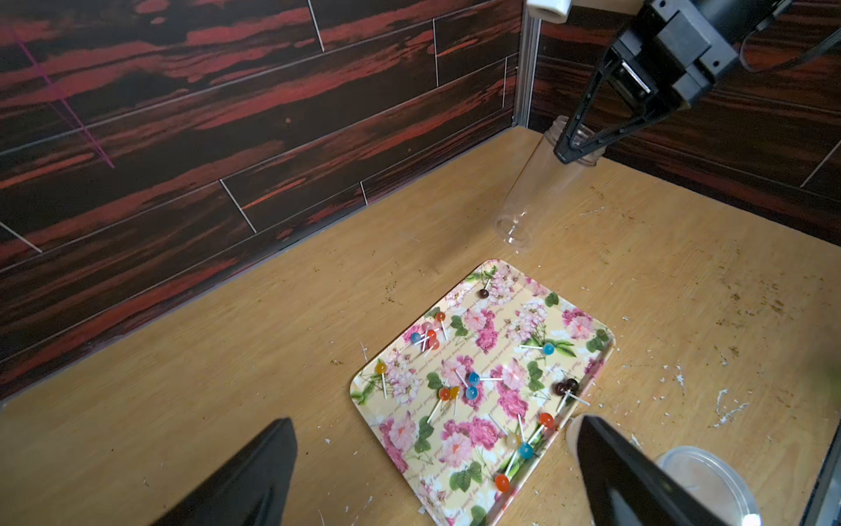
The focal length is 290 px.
Query: Forward gap along the approach axis between gripper tips and the cloudy plastic lid in centimeters?
Result: 5.9
Query: To aim at the cloudy plastic lid, where should the TCP go, across and up or down in centimeters? Count right and up as positive.
Result: +19.1, -12.6
